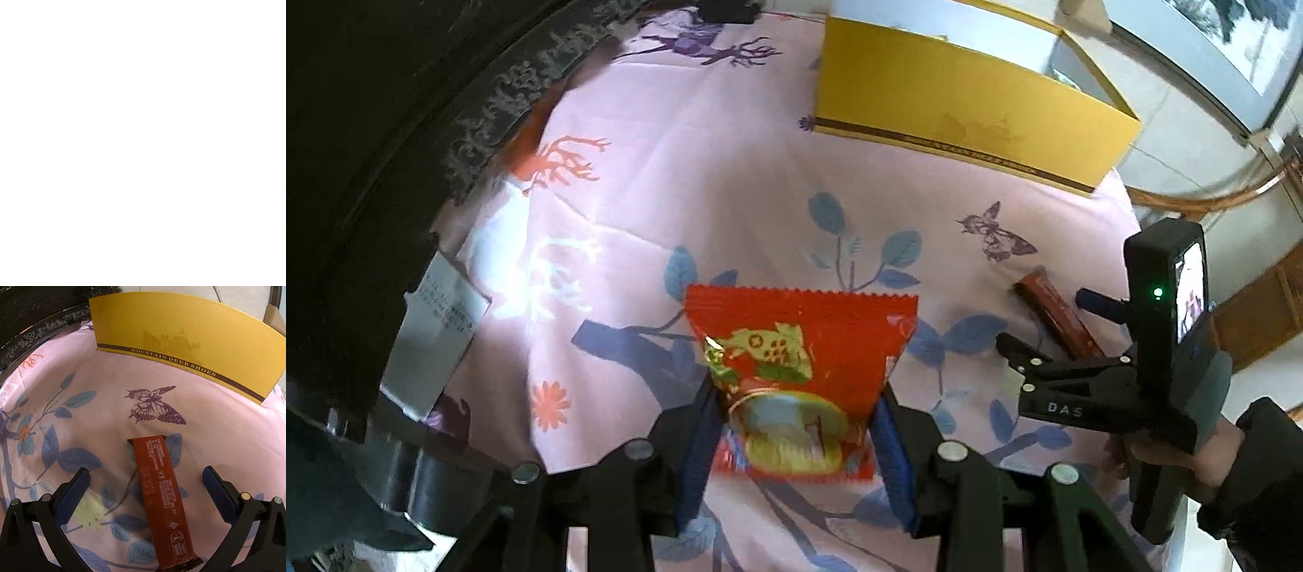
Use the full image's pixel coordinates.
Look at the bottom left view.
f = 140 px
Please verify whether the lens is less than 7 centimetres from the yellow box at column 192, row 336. No
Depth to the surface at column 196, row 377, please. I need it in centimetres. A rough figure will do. 18 centimetres
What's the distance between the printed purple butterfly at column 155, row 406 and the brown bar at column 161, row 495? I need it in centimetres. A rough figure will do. 10 centimetres
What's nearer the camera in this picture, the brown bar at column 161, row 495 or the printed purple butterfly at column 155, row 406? The brown bar
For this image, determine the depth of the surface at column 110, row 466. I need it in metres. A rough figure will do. 0.11 metres
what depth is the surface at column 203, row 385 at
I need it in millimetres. 168 millimetres
